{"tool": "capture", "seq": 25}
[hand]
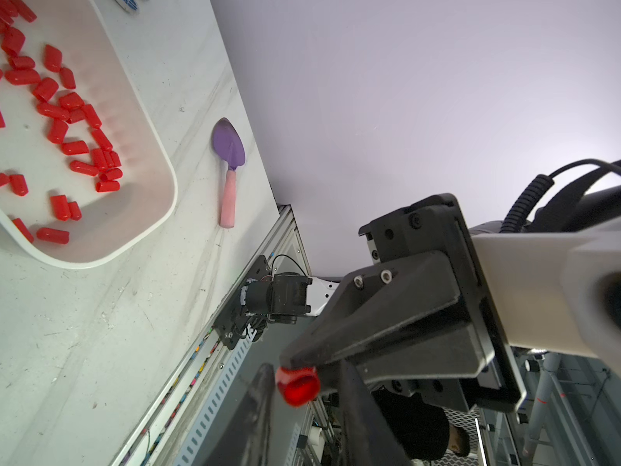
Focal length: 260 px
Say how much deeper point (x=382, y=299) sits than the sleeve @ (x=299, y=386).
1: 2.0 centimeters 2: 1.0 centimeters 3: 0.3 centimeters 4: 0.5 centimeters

1

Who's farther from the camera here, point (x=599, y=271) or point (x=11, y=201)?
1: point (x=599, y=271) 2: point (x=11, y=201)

2

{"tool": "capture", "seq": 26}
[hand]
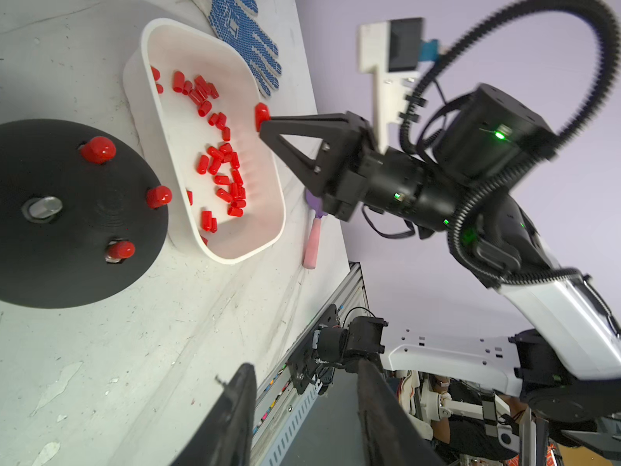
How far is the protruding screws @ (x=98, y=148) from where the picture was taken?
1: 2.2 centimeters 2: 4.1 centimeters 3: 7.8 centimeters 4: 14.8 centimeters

4

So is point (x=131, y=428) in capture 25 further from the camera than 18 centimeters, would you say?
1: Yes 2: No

1

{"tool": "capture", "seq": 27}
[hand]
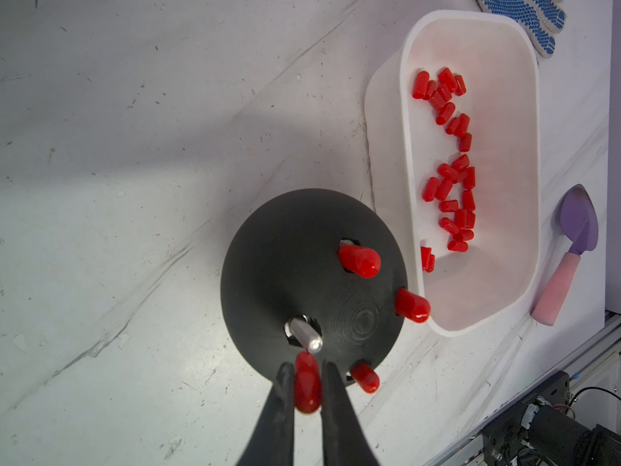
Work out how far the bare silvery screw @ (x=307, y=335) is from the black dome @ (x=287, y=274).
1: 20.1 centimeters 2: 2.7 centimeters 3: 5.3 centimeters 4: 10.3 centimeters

2

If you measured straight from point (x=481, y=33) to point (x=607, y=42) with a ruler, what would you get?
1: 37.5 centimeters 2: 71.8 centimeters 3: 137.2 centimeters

1

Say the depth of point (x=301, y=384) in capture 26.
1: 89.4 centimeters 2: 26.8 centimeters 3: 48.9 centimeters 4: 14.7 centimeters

3

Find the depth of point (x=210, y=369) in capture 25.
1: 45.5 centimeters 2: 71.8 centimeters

1

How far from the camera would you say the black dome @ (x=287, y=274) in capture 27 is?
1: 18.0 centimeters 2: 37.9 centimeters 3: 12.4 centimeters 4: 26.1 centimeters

3

